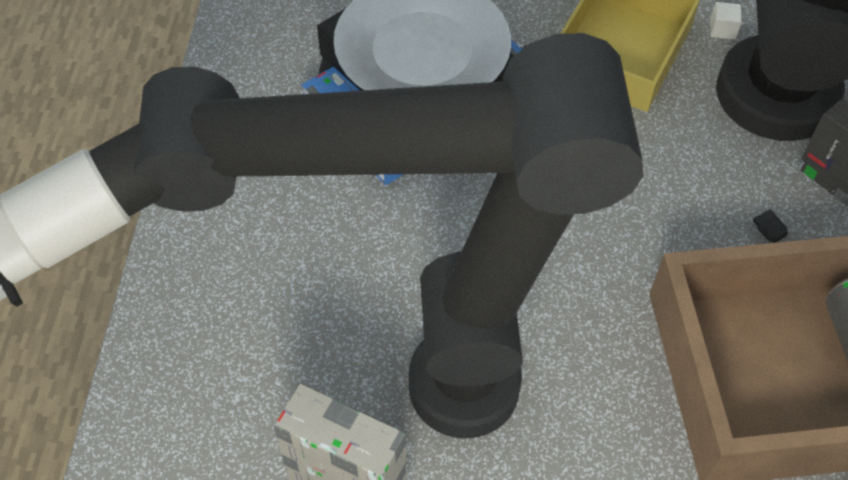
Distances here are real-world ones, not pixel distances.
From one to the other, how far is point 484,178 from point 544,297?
0.156 m

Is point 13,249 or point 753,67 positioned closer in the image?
point 13,249

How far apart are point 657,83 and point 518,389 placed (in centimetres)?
40.2

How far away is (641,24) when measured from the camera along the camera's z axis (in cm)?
125.4

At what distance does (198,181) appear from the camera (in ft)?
2.710

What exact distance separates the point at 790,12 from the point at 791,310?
0.292 meters

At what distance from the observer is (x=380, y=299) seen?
1049mm

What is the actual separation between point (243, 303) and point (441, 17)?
375 millimetres

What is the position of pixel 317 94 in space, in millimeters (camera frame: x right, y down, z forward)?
(-77, -105, 771)

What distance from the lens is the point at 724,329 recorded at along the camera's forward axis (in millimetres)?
1031

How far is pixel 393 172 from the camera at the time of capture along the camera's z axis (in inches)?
29.13

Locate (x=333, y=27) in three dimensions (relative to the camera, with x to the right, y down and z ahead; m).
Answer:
(-0.097, -0.228, 1.145)

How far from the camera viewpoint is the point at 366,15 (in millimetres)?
1139

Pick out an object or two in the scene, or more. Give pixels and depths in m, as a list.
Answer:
- cube (725,20): 1.223 m
- plate (421,42): 1.129 m

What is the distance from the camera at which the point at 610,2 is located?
1273 millimetres

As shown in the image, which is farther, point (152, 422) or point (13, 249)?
point (152, 422)

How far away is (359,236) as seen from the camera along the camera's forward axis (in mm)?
1090

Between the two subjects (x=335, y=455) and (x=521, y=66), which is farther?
(x=335, y=455)
